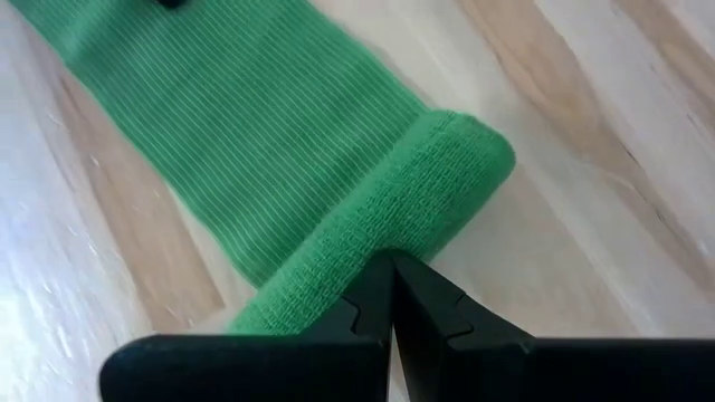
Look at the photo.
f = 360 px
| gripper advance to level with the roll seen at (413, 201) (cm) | 0.9 |
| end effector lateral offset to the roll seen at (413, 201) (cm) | right 0.6 |
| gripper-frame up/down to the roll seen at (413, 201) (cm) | up 1.8 |
